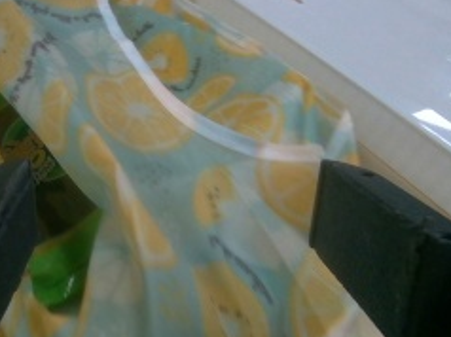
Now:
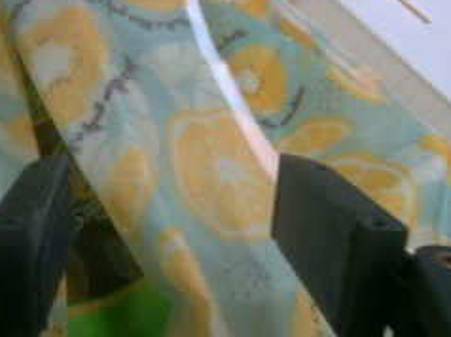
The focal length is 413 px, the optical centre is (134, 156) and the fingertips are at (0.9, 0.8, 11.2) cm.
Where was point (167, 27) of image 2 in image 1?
[83, 20]
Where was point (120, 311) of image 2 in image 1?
[70, 247]
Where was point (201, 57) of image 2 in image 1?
[111, 38]
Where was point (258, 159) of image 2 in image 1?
[159, 101]
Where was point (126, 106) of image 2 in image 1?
[48, 59]
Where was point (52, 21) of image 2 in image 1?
out of view
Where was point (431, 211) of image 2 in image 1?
[292, 122]
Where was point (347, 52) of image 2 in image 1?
[234, 28]
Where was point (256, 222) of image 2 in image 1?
[160, 141]
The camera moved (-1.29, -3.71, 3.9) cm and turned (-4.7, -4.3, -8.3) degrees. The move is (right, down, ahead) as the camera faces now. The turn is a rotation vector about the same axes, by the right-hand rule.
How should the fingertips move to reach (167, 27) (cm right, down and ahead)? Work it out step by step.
Match in image 1: (83, 20)
Lens distortion: small
With the camera's turn undone = (83, 20) rotated by (4.7, 4.3, 8.3) degrees = (136, -22)
Shift in y = -22 − 27 = -49 px
Pixels from centre = -22 − 156 = -178 px
Depth = (focal length × move down − pixels from centre × move ahead) ÷ shift = (413 × (-3.71) − (-178) × 3.9) ÷ (-49) = (-1532.23 − (-694.2)) ÷ (-49) = -838.03 ÷ (-49) = 17.1 cm
Right of the camera = (x − centre x) × depth ÷ focal length = (167 − 134) × 17.1 ÷ 413 = 1.4 cm
Down from the camera = (y − centre y) × depth ÷ focal length = (27 − 156) × 17.1 ÷ 413 = -5.3 cm
Offset = (right, down, depth) − fingertips = (1.4, -5.3, 17.1) − (0.9, 0.8, 11.2) = (0.5, -6.1, 5.9) cm
If I closed now, would that point be between the fingertips? no
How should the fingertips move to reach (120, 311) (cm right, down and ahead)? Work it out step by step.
Match in image 1: (70, 247)
Lens distortion: small
With the camera's turn undone = (70, 247) rotated by (4.7, 4.3, 8.3) degrees = (92, 204)
Shift in y = 204 − 311 = -107 px
Pixels from centre = 204 − 156 = 48 px
Depth = (focal length × move down − pixels from centre × move ahead) ÷ shift = (413 × (-3.71) − 48 × 3.9) ÷ (-107) = (-1532.23 − 187.2) ÷ (-107) = -1719.43 ÷ (-107) = 16.1 cm
Right of the camera = (x − centre x) × depth ÷ focal length = (120 − 134) × 16.1 ÷ 413 = -0.5 cm
Down from the camera = (y − centre y) × depth ÷ focal length = (311 − 156) × 16.1 ÷ 413 = 6.0 cm
Offset = (right, down, depth) − fingertips = (-0.5, 6.0, 16.1) − (0.9, 0.8, 11.2) = (-1.4, 5.2, 4.9) cm
If I closed now, would that point be between the fingertips? no
